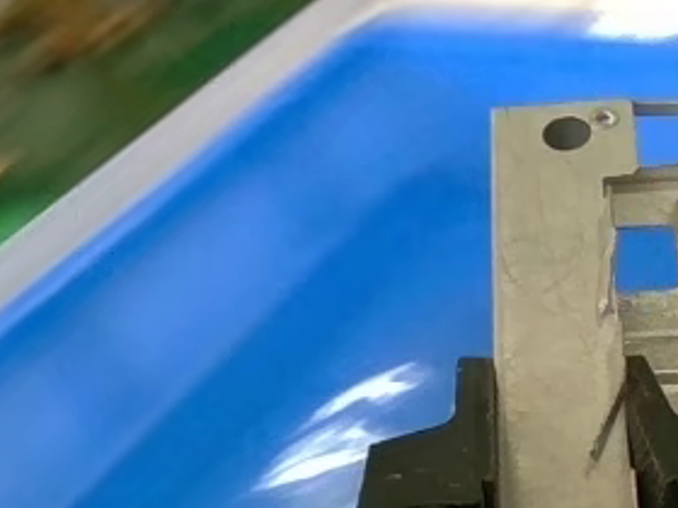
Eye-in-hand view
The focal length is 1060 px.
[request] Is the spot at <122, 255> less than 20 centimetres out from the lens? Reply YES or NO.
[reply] NO
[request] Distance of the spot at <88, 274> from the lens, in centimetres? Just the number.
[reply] 45.3
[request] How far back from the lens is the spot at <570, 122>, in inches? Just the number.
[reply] 7.7
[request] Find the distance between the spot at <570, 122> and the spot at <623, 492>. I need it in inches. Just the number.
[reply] 3.0
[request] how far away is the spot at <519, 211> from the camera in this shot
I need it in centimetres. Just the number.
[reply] 18.4
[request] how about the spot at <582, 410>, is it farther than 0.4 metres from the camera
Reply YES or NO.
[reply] NO
